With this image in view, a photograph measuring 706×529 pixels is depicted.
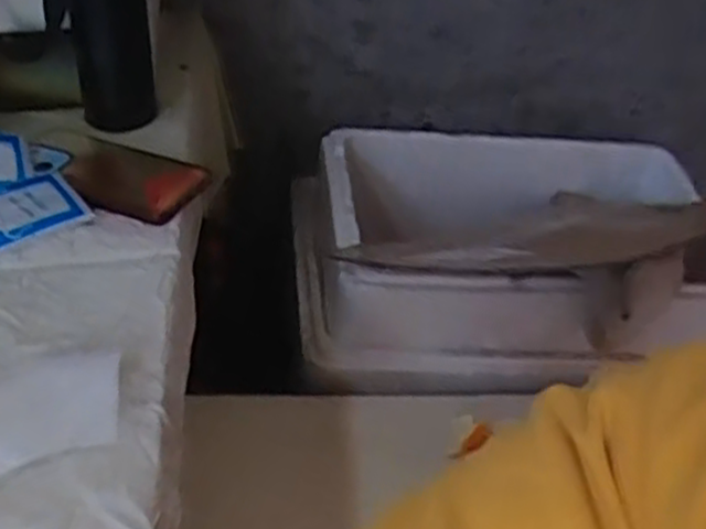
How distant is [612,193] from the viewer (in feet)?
3.424

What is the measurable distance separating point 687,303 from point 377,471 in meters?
0.338

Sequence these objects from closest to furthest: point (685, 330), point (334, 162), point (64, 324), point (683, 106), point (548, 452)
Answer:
point (548, 452) → point (64, 324) → point (685, 330) → point (334, 162) → point (683, 106)

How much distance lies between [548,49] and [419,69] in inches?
6.29

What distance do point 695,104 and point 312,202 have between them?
1.577ft

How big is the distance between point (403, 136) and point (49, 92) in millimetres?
415

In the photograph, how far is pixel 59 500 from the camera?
43.6 cm

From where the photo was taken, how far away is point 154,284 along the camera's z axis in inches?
22.36

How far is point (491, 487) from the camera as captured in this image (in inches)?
12.44

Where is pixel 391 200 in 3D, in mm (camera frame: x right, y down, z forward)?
(45, -77, 1034)

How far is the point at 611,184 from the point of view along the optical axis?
3.381ft

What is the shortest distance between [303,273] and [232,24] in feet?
0.962

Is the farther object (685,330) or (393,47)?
(393,47)

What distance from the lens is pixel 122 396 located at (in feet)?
1.596

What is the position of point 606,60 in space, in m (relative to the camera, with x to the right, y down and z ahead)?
(0.298, -0.242, 1.038)

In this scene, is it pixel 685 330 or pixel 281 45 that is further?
pixel 281 45

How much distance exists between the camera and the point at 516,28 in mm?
1029

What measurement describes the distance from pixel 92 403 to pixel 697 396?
0.321 m

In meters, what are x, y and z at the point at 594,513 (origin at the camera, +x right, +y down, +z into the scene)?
(0.082, 0.084, 0.298)

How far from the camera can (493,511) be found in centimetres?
30.9

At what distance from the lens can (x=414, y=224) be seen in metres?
1.051

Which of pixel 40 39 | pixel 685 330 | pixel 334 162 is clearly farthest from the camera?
pixel 334 162

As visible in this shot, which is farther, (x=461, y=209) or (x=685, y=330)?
(x=461, y=209)
